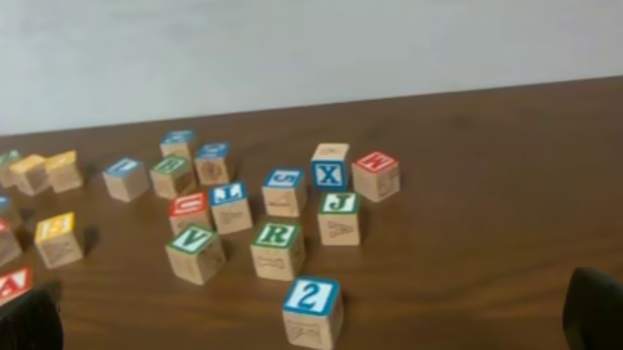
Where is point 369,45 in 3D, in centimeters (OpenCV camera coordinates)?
(6.8, -15.5, 58.8)

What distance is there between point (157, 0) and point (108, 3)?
6.2cm

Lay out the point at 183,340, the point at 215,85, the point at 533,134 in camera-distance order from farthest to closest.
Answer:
1. the point at 215,85
2. the point at 533,134
3. the point at 183,340

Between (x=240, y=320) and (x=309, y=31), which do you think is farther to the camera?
(x=309, y=31)

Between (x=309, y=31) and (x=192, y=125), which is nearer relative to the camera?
(x=309, y=31)

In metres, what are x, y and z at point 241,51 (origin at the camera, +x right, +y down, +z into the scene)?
(-0.086, -0.152, 0.602)

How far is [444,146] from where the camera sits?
503 millimetres

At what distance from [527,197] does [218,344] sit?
0.269 metres

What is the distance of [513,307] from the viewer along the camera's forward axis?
323 millimetres

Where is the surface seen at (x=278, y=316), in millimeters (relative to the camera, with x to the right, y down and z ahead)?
(-23, 95, 342)

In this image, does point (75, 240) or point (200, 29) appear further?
point (200, 29)

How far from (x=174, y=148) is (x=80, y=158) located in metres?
0.150

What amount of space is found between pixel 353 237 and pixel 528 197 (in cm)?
15.2

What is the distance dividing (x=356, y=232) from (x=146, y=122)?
1.275 feet

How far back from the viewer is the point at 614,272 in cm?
33.5

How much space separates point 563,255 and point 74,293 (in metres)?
0.363

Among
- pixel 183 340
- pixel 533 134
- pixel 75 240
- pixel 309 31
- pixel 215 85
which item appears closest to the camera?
pixel 183 340

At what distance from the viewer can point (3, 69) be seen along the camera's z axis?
635 millimetres

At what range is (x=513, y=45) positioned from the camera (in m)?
0.577

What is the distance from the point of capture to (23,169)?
0.517 metres

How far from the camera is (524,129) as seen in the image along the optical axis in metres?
0.509

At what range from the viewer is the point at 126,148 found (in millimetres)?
598

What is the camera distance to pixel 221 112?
64.8cm
